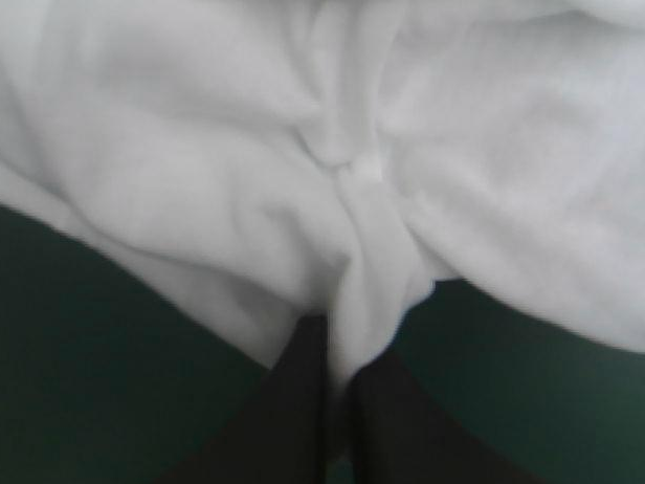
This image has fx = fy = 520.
Question: How far off is the T-shirt at column 201, row 129 from whoever took this picture?
Options: 2.6 inches | 4.8 inches
Answer: 4.8 inches

Question: Depth to point column 505, row 388, please.
Options: 2.6 inches | 5.5 inches
Answer: 5.5 inches

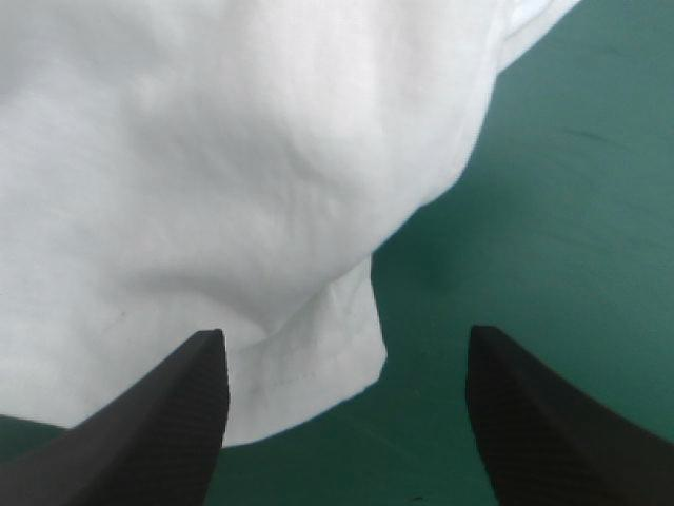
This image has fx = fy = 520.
Question: How far off is the T-shirt at column 212, row 179 from whoever took this picture?
Options: 11.8 inches | 18.0 inches | 7.7 inches | 5.0 inches
Answer: 5.0 inches

Question: Depth to point column 174, row 258, please.
Options: 5.5 inches | 3.0 inches | 10.2 inches
Answer: 5.5 inches

